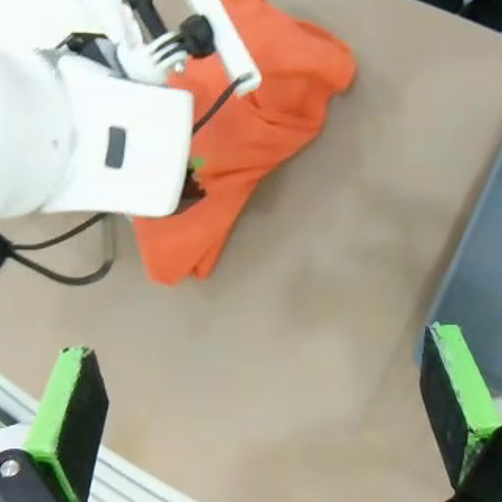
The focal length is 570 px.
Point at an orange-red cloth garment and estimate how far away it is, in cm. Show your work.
Location: (261, 127)
Opposite edges: (206, 275), (283, 13)
Apparent size = √((283 - 206)² + (275 - 13)²) = 273 px
True size ≈ 27.1 cm
Distance from the camera = focal length × true size / apparent size = 570 × 27.1 / 273 = 56.6 cm
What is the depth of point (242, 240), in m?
0.587
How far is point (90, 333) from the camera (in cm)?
60.5
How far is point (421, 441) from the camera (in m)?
0.530
